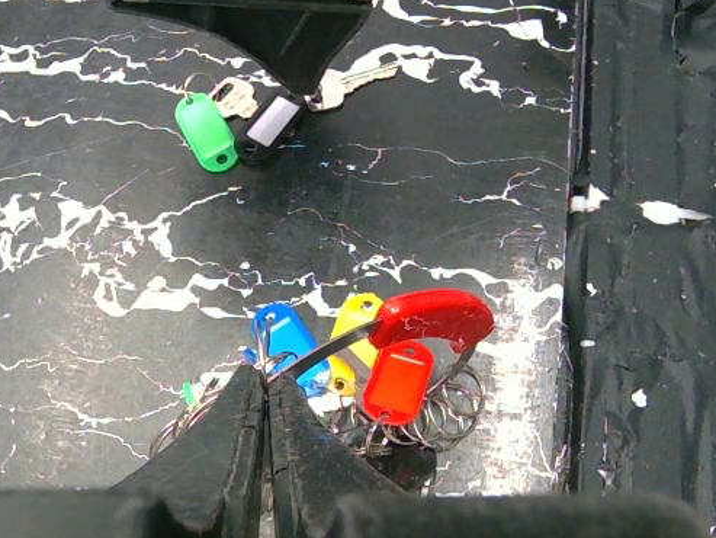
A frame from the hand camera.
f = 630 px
Where along the depth axis is pixel (381, 170), counting from the camera? Measure in cm. Tell me briefly.
Pixel (381, 170) lies at roughly 31.9 cm from the camera.
Next: pixel (690, 361) or pixel (230, 514), which is closer to the camera? Tell me briefly.
Of pixel (690, 361) and pixel (230, 514), the camera is closer to pixel (230, 514).
How long would a straight line from pixel (378, 82) to pixel (278, 29) be? Measure in cm. Tell me briefly.
Taking depth into account, pixel (378, 82) and pixel (278, 29) are 8.8 cm apart.
Which would the camera see as farther away: pixel (278, 29) or pixel (378, 82)? Tell me briefly.
Of the pair pixel (278, 29) and pixel (378, 82), the one farther out is pixel (378, 82).
Report the depth value at pixel (124, 426). Measure in cm. Tell me briefly.
The distance between the lens and pixel (124, 426) is 26.6 cm.
How far would I have to move to get from pixel (124, 426) to pixel (230, 514) in a straight line? Measure in cm. Tell me briefly.
The distance of pixel (124, 426) from pixel (230, 514) is about 22.8 cm.
